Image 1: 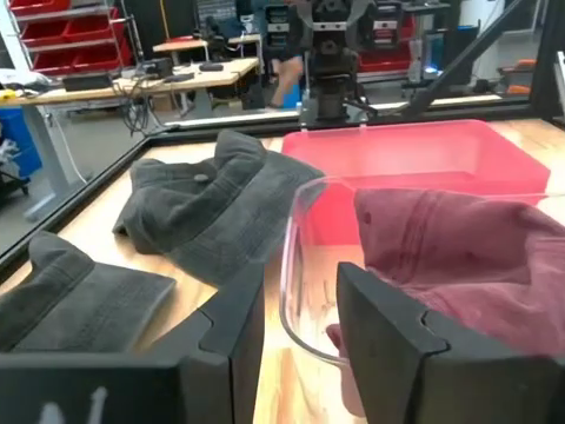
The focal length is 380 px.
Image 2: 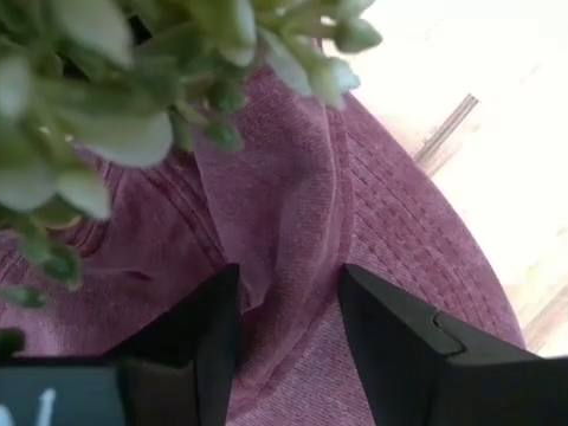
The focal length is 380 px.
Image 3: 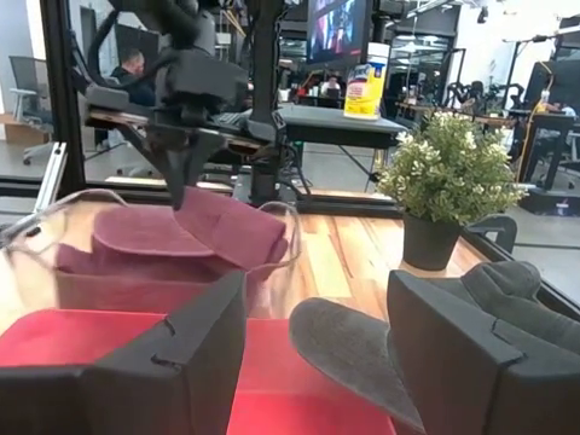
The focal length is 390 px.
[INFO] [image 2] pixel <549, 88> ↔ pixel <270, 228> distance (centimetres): 10.5
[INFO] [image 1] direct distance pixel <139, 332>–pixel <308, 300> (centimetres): 14.0
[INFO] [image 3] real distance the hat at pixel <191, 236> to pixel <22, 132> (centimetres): 466.1
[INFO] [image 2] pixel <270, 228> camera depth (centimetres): 12.5
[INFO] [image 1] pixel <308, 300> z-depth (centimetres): 33.1
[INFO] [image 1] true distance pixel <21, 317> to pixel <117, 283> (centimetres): 7.1
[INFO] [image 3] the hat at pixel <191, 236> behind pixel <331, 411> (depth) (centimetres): 6.7
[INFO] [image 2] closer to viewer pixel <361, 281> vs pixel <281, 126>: pixel <361, 281>
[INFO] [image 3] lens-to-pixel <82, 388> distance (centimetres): 3.4
